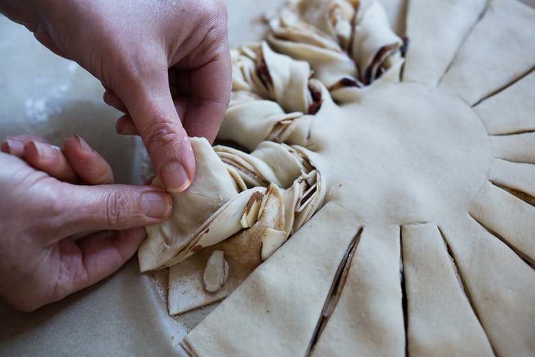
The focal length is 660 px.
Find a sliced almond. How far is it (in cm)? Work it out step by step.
Position in the image: (215, 272)
Opposite edges: (210, 292), (220, 250)
Apparent span = √((220 − 210)² + (292 − 250)²) = 43 px
Real span ≈ 2.0 cm
Depth = focal length × real span / apparent span = 660 × 2.0 / 43 = 30.7 cm
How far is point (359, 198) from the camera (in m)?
0.326
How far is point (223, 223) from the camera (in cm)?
30.5
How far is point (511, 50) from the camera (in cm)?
38.6
